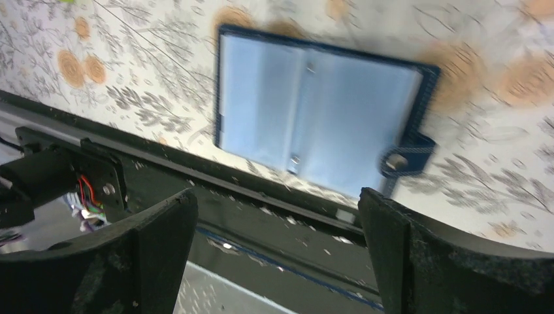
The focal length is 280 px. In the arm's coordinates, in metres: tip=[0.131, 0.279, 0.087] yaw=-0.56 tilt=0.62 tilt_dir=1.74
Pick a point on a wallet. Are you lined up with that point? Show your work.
Wallet: pixel (322, 104)
Where the gripper would land if lowered vertically: (319, 149)
Gap right in the image ≈ 0.000 m
Gap up in the image ≈ 0.033 m
Image right, in the arm's axes = (cos(yaw), sin(yaw)) = (cos(-0.56), sin(-0.56)) = (0.847, -0.531)
Image up, in the arm's axes = (-sin(yaw), cos(yaw)) = (0.531, 0.847)
Move = gap right × image right + gap up × image up = 0.000 × (0.847, -0.531) + 0.033 × (0.531, 0.847) = (0.018, 0.028) m
Target = tip + move = (0.131, 0.279) + (0.018, 0.028) = (0.149, 0.307) m
Distance to move = √(0.018² + 0.028²) = 0.033 m
Lined up (within 0.02 m)? 0.033 ≥ 0.02, so no
